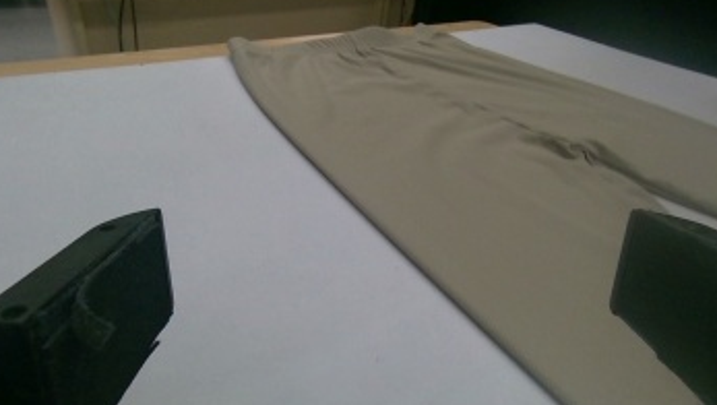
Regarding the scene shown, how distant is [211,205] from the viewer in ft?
0.757

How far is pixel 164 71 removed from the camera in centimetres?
38.3

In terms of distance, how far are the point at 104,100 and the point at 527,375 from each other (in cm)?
32.1

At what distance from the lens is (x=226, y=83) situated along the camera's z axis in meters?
0.375

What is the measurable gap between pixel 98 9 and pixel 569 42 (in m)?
1.315

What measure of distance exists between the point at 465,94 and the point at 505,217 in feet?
0.625

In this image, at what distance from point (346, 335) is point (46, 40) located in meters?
2.828

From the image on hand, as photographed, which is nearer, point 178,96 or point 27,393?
point 27,393

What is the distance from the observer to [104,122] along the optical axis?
29.1 centimetres

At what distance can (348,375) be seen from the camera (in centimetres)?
15.8

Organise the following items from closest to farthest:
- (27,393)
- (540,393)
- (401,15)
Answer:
(27,393), (540,393), (401,15)

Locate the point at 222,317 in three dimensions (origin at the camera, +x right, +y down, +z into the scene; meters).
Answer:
(-0.053, 0.045, 0.172)

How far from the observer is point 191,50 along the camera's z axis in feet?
1.635

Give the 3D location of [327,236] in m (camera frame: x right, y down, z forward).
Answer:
(-0.015, 0.017, 0.222)

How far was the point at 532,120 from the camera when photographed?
0.377 meters

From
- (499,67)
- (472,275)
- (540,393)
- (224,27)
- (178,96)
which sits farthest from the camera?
(224,27)

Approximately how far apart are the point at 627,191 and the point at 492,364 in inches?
7.32

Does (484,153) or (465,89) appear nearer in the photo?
(484,153)

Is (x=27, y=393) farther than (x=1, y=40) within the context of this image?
No

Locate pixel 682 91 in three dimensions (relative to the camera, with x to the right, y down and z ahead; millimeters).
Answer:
(352, -120, 501)

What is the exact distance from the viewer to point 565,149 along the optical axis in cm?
33.1

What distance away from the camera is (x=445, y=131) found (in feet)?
1.114

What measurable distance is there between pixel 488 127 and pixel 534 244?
0.143m
